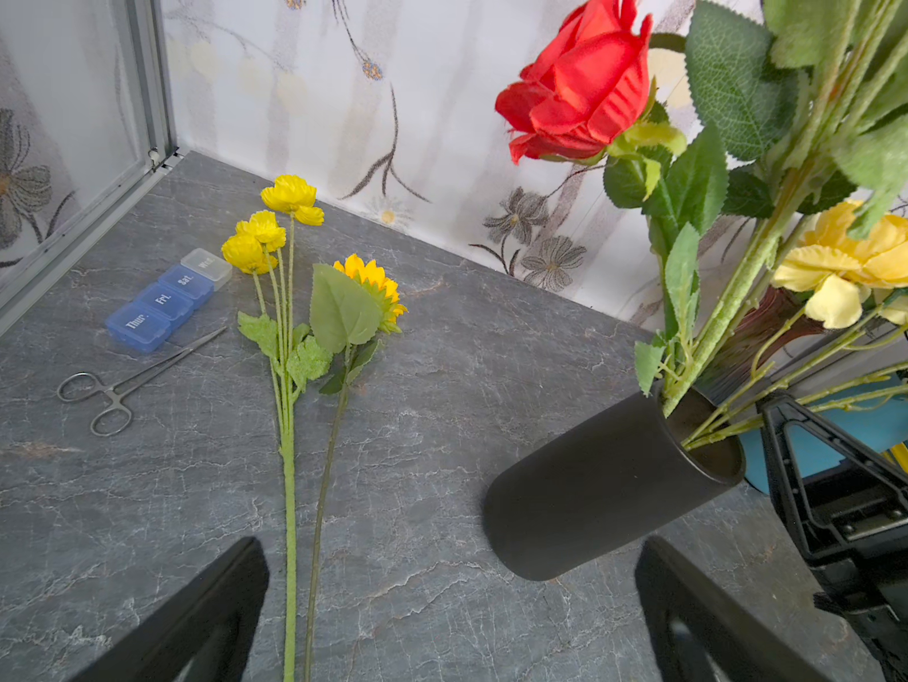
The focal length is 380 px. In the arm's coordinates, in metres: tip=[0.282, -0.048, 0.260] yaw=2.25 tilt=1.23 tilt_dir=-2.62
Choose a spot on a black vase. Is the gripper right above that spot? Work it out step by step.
Black vase: pixel (601, 482)
Going straight down, the gripper lands at: (300, 653)
Gap right in the picture: about 0.154 m
Gap up in the picture: about 0.078 m
Picture right, in the arm's axes = (cos(yaw), sin(yaw)) = (cos(2.25), sin(2.25)) = (-0.628, 0.778)
Picture up, in the arm's axes = (-sin(yaw), cos(yaw)) = (-0.778, -0.628)
Move = gap right * picture right + gap up * picture up = 0.154 * (-0.628, 0.778) + 0.078 * (-0.778, -0.628) = (-0.157, 0.071) m
New position = tip + move = (0.282, -0.048) + (-0.157, 0.071) = (0.125, 0.023) m
Length of the move = sqrt((-0.157)^2 + 0.071^2) = 0.172 m
Lined up (within 0.02 m)? 0.172 >= 0.02, so no
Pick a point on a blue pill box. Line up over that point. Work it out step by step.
Blue pill box: pixel (167, 301)
Going straight down, the gripper lands at: (300, 653)
Gap right in the picture: about -0.176 m
Gap up in the picture: about 0.231 m
Picture right, in the arm's axes = (cos(yaw), sin(yaw)) = (cos(2.25), sin(2.25)) = (-0.628, 0.778)
Picture up, in the arm's axes = (-sin(yaw), cos(yaw)) = (-0.778, -0.628)
Move = gap right * picture right + gap up * picture up = -0.176 * (-0.628, 0.778) + 0.231 * (-0.778, -0.628) = (-0.069, -0.282) m
New position = tip + move = (0.282, -0.048) + (-0.069, -0.282) = (0.213, -0.330) m
Length of the move = sqrt((-0.069)^2 + (-0.282)^2) = 0.290 m
Lined up already (within 0.02 m)? 0.290 >= 0.02, so no
